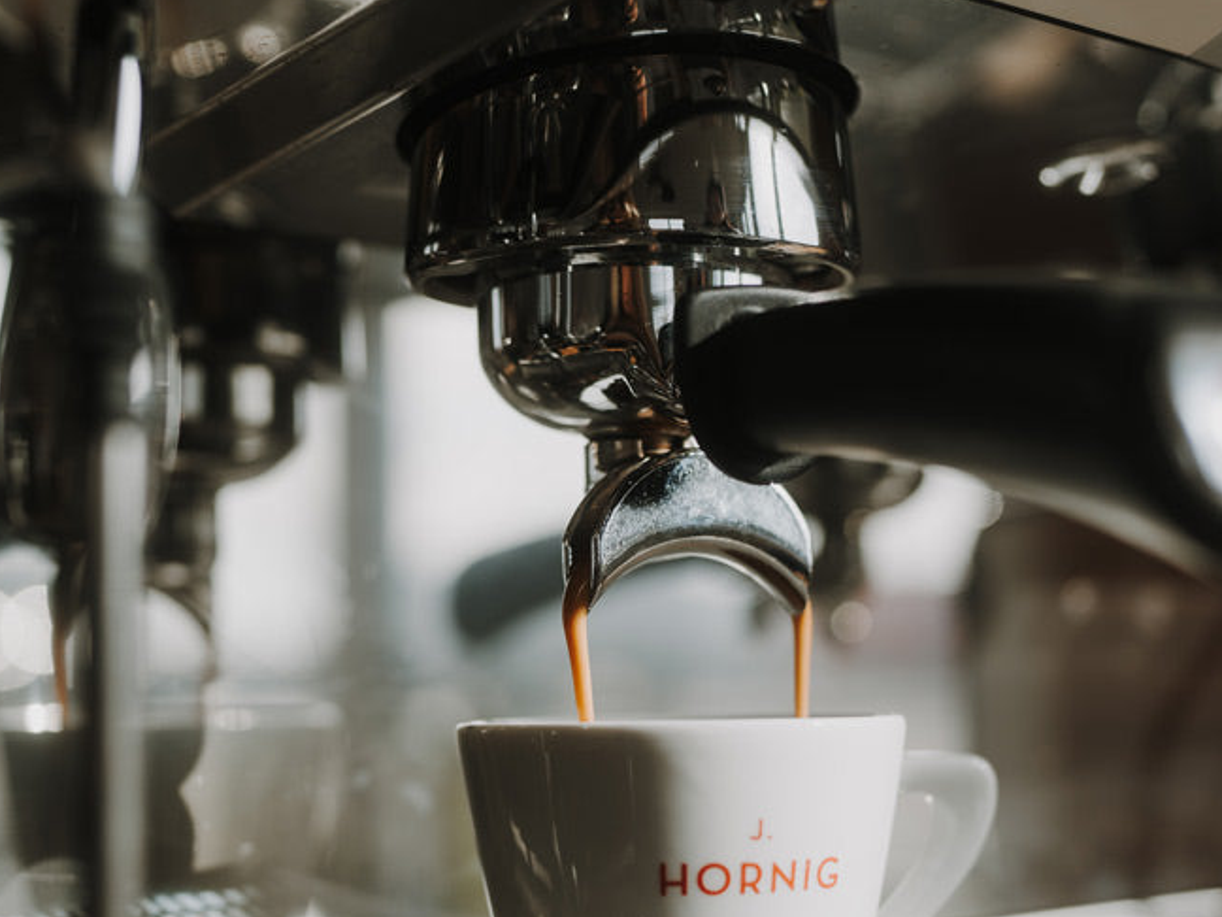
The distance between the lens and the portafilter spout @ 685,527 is 52 centimeters.
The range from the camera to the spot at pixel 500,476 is 68 centimeters.
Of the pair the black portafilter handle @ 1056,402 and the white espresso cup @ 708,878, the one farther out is the white espresso cup.
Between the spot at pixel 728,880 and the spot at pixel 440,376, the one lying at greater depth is the spot at pixel 440,376.
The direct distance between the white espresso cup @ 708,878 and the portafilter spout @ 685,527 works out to 7 centimeters.
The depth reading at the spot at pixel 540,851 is 50 centimeters.
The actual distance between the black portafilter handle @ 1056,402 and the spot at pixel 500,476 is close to 27 centimeters.
